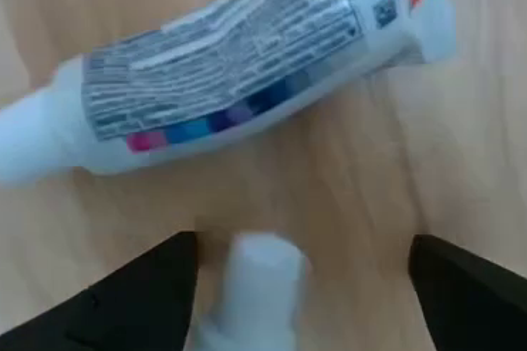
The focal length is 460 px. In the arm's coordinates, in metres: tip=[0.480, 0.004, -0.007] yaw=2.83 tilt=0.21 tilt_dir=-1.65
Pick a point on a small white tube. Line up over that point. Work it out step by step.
Small white tube: pixel (240, 328)
Where the gripper would land: (307, 246)
Gap right in the image ≈ -0.015 m
Gap up in the image ≈ -0.015 m
Image right, in the arm's axes = (cos(yaw), sin(yaw)) = (cos(2.83), sin(2.83)) = (-0.952, 0.307)
Image up, in the arm's axes = (-sin(yaw), cos(yaw)) = (-0.307, -0.952)
Move = gap right · image right + gap up · image up = -0.015 · (-0.952, 0.307) + (-0.015) · (-0.307, -0.952) = (0.019, 0.010) m
Goal = tip + move = (0.480, 0.004) + (0.019, 0.010) = (0.499, 0.014) m
Length of the move = √(0.019² + 0.010²) = 0.021 m
Lined up already (within 0.02 m)? 0.021 ≥ 0.02, so no
